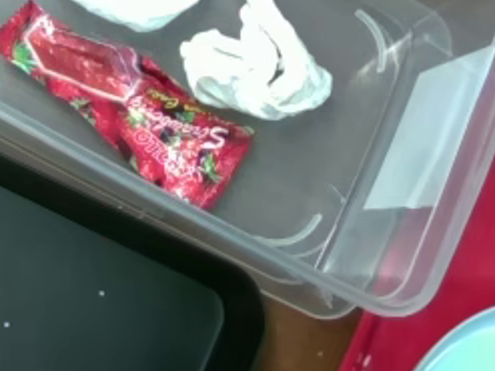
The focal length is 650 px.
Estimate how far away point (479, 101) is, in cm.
27.7
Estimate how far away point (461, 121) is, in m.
0.278
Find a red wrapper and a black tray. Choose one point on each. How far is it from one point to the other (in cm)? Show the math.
Red wrapper: pixel (173, 139), depth ≈ 32.2 cm
Black tray: pixel (97, 321), depth ≈ 30.6 cm
Gap in the image plane ≈ 9.2 cm
Depth gap = 32.2 − 30.6 = 1.6 cm
Total distance = √(gap in the image plane² + depth gap²) = √(9.2² + 1.6²) = 9.3 cm
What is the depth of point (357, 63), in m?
0.371
